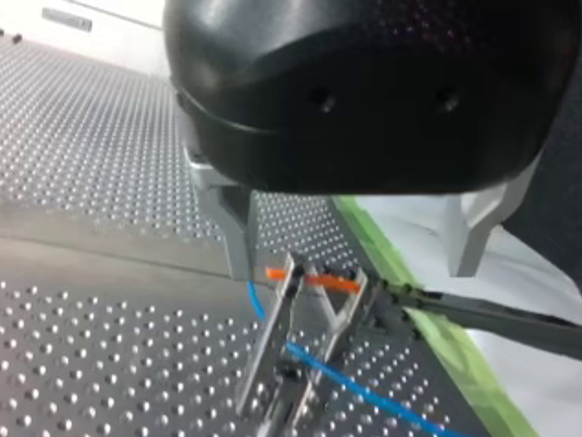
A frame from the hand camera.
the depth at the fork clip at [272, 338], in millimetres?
184 mm
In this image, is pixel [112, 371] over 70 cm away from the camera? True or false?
false
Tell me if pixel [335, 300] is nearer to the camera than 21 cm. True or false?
false
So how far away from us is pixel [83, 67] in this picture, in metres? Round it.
1.00 m
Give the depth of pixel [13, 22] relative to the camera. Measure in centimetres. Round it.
141 cm
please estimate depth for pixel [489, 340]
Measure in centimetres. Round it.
54 cm
